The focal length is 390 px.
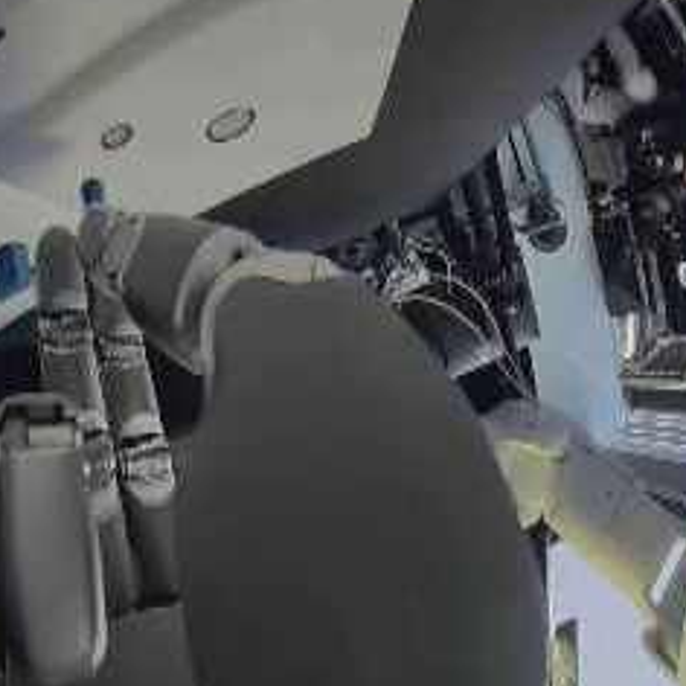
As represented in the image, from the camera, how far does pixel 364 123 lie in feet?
0.788

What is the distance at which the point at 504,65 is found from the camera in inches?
9.49

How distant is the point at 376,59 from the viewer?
0.569 feet

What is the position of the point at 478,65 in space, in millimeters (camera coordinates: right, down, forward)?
(93, -136, 229)

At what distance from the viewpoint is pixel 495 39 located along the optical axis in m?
0.204

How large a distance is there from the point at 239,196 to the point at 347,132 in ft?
0.262

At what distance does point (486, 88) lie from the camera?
0.270 m

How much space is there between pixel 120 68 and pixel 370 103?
15.1cm

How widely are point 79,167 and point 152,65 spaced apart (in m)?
0.051

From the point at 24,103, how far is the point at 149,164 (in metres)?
0.073

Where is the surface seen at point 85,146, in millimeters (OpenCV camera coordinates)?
(-89, -61, 116)

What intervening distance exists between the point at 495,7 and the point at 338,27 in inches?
3.71

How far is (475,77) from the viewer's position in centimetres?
24.3

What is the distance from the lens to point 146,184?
169 millimetres

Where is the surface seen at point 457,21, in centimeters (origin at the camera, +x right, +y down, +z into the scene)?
(6.4, -12.2, 17.2)

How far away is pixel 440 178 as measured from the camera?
1.644 ft

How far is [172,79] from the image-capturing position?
114mm

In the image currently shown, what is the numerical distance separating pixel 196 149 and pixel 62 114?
74mm
